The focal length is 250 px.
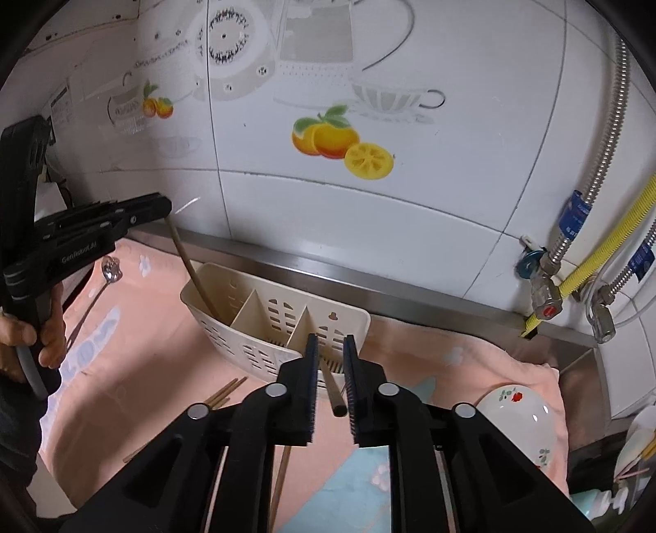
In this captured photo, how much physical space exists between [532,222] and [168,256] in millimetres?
510

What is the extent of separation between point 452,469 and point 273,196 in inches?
11.21

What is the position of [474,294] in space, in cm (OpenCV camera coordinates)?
(19.0, 2.1, 28.5)

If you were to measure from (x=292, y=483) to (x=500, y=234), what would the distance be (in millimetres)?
372

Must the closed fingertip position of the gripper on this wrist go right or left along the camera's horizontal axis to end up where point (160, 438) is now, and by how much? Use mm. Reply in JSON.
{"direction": "left", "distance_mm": 47}

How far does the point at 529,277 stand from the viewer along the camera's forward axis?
0.733 ft

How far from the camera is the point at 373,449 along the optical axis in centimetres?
26.7

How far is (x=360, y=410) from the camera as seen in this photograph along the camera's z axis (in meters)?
0.070

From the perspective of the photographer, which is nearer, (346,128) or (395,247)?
(346,128)

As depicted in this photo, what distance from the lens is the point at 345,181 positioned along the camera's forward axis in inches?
9.26

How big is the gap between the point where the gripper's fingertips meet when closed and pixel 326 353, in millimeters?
196

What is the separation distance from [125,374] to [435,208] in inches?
19.36

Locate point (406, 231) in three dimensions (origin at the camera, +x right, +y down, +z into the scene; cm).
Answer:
(8.4, -5.1, 25.6)

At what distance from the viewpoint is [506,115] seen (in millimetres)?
136

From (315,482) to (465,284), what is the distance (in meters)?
0.308

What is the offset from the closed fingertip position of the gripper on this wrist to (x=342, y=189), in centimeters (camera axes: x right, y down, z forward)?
(1.4, -12.7, 11.5)

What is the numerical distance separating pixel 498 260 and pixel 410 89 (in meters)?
0.203

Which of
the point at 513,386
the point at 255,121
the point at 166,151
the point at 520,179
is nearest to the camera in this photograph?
the point at 520,179

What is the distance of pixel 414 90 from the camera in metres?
0.153

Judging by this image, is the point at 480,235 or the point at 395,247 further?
the point at 395,247

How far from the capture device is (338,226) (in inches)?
10.96

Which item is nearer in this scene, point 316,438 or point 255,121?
point 255,121

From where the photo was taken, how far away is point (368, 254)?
11.61 inches

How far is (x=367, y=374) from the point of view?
0.289ft

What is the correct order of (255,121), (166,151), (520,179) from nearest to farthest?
1. (520,179)
2. (255,121)
3. (166,151)

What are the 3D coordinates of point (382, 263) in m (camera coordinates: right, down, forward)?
(0.066, -0.019, 0.298)

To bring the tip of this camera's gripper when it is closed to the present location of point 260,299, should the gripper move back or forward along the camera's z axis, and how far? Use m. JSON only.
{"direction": "forward", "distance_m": 0.153}
